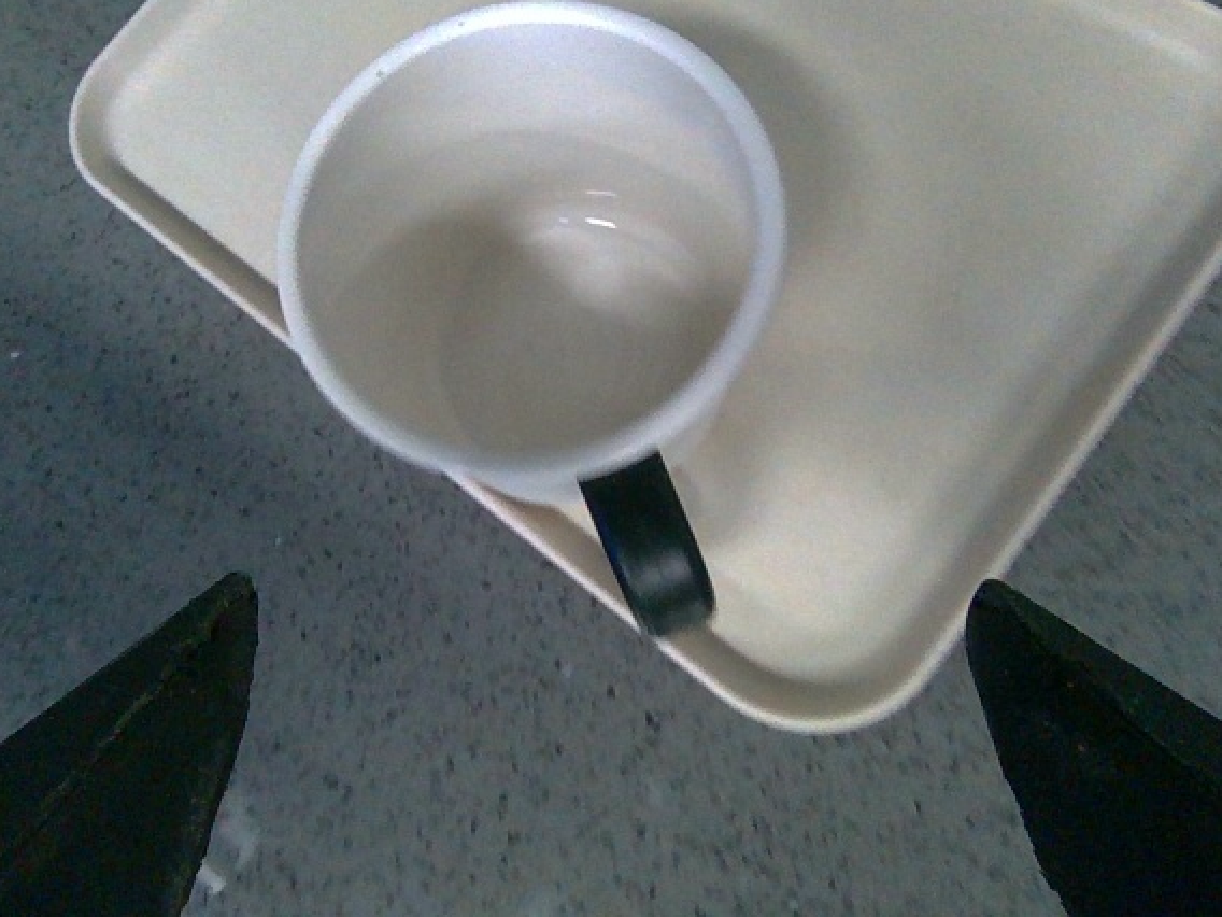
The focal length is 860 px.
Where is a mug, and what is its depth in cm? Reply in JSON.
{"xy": [534, 222], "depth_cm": 24.0}
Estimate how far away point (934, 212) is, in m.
0.227
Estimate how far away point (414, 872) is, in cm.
21.0
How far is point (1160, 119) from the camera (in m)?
0.224
